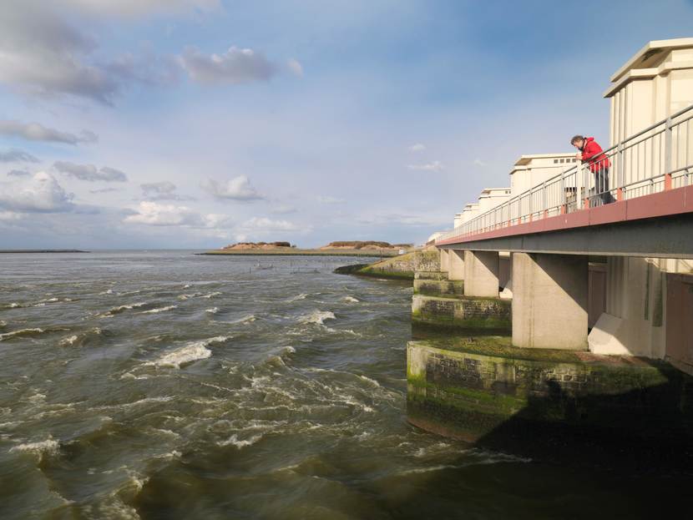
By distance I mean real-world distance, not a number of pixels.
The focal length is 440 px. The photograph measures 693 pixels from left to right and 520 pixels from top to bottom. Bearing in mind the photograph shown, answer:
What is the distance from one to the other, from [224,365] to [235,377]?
1886 mm

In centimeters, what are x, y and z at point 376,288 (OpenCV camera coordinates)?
(338, 315, 4853)

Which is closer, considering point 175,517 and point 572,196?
point 175,517

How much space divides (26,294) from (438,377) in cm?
4623

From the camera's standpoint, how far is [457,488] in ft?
30.6

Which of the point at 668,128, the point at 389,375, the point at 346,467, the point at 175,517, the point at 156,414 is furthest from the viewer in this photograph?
the point at 389,375

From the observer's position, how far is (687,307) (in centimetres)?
993

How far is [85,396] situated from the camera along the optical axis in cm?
1440

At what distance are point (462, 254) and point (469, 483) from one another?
1099 inches

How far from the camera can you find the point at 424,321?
78.9ft

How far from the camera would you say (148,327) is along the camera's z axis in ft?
84.9

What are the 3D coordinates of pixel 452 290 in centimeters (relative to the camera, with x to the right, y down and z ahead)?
(732, 214, 3027)

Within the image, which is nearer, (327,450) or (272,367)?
(327,450)

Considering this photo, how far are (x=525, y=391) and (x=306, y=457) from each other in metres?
5.60

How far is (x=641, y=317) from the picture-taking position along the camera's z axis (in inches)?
429

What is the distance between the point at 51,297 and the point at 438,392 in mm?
41004

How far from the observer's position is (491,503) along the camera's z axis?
8.89 metres

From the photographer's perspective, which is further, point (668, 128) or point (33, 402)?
point (33, 402)

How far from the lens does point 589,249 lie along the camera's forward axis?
9.38 m

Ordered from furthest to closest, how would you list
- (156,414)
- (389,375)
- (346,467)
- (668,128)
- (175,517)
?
(389,375) > (156,414) > (346,467) > (175,517) > (668,128)

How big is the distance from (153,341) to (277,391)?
1045 centimetres

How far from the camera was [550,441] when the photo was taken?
10.5 metres

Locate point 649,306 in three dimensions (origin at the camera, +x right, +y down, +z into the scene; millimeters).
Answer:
(7349, 1135, 10609)
